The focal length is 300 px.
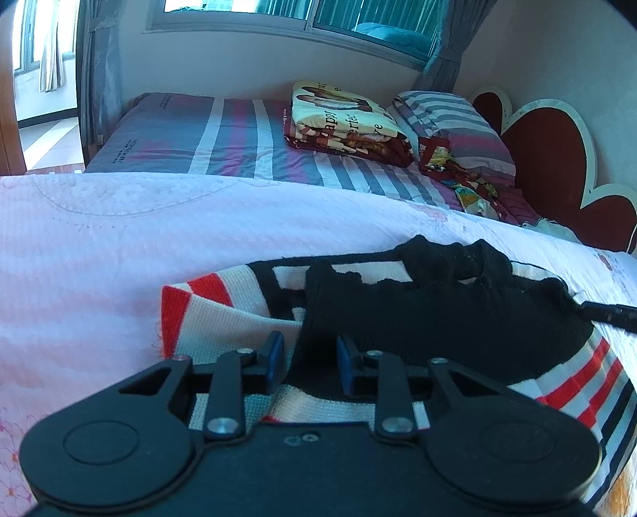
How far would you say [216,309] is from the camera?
0.147 meters

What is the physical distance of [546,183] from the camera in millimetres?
1104

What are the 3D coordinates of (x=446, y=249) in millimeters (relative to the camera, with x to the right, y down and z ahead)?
(130, -20, 266)

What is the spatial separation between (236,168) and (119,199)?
0.651 meters

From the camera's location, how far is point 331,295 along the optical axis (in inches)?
6.69

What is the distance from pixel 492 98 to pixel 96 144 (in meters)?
2.287

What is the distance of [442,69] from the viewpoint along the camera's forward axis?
4.372 feet

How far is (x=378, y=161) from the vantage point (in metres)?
1.064

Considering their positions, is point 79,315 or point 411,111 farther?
point 411,111

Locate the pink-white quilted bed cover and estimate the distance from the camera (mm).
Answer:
(100, 259), 171 mm

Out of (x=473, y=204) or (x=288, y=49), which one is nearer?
(x=473, y=204)

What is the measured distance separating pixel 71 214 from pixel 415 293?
0.285 metres

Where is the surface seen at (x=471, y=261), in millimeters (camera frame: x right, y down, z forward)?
(159, -9, 265)

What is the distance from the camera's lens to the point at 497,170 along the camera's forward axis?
1.115 metres

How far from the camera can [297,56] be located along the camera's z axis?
124.1cm

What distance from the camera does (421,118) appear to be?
4.026 ft

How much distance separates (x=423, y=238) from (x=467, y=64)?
1844 millimetres

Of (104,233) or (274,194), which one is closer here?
(104,233)
